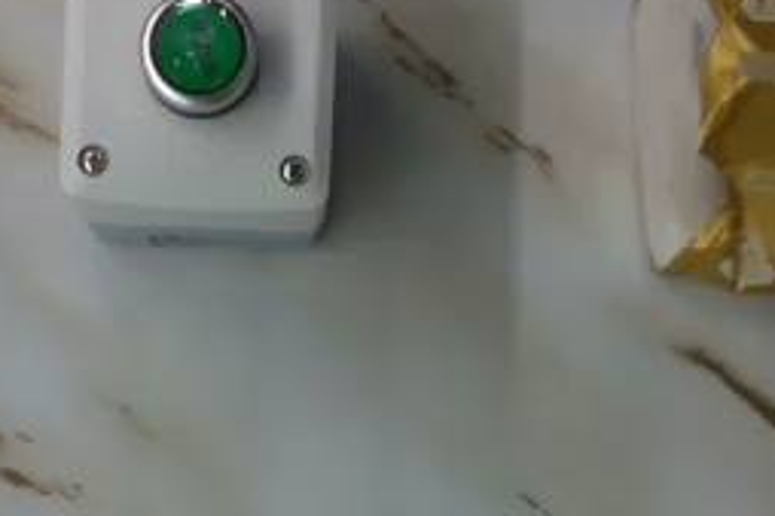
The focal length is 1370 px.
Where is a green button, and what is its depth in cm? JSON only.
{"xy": [193, 38], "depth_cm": 33.9}
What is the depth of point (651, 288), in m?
0.426
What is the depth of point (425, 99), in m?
0.425
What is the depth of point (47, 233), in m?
0.423
